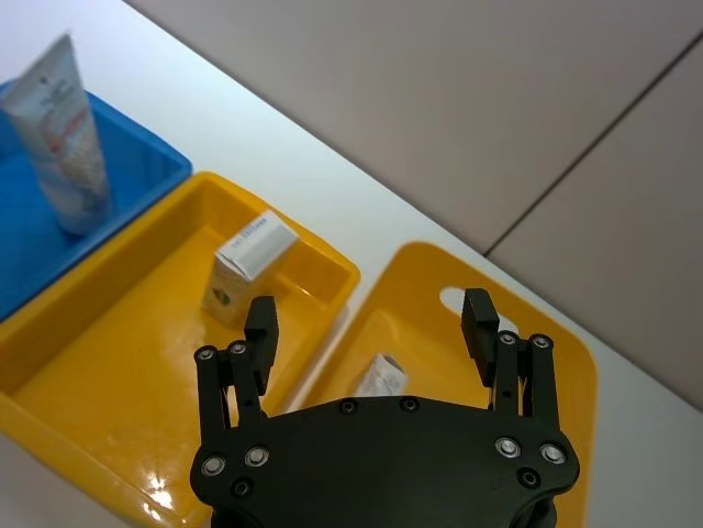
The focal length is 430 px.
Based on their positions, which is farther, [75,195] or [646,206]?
[646,206]

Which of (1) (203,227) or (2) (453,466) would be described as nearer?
(2) (453,466)

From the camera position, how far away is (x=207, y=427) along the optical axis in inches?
5.12

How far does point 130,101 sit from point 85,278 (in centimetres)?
27.8

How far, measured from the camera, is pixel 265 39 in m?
0.513

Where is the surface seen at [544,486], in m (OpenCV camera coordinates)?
(0.043, 0.050, 0.096)

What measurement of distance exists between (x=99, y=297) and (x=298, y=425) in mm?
294

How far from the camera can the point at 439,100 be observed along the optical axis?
0.442 m

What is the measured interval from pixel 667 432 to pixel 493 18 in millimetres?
477

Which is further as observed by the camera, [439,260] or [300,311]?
[300,311]

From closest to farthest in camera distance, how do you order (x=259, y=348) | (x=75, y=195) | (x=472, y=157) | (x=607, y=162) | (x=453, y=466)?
(x=453, y=466), (x=259, y=348), (x=75, y=195), (x=607, y=162), (x=472, y=157)

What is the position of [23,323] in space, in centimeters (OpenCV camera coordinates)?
(-21.6, 4.0, 27.9)

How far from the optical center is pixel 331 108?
0.525 metres

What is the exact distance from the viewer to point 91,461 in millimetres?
256

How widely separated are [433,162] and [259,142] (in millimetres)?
207

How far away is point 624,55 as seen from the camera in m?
0.329

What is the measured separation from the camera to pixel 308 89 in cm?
52.5

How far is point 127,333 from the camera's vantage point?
14.05 inches

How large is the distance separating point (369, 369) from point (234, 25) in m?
0.447

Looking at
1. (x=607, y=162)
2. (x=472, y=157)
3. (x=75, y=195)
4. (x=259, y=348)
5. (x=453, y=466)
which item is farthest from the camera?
(x=472, y=157)

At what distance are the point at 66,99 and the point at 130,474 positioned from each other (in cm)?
26.4

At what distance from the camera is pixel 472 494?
3.73 inches

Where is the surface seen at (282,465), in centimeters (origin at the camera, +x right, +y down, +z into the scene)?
(-1.7, 4.9, 10.4)
